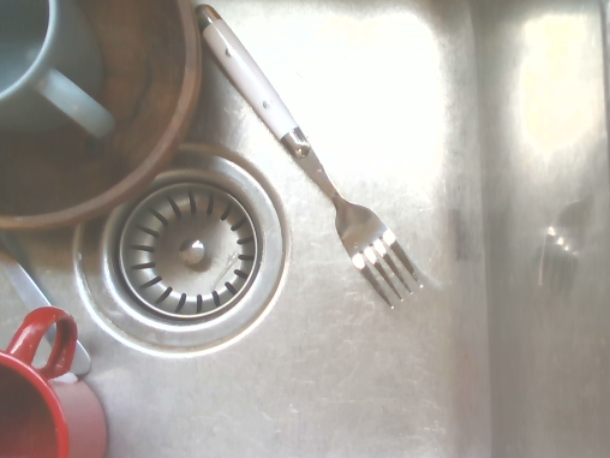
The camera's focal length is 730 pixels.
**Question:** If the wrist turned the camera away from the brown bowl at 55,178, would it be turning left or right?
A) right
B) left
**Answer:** A)

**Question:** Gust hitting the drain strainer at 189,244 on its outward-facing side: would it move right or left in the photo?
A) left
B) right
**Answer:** B)

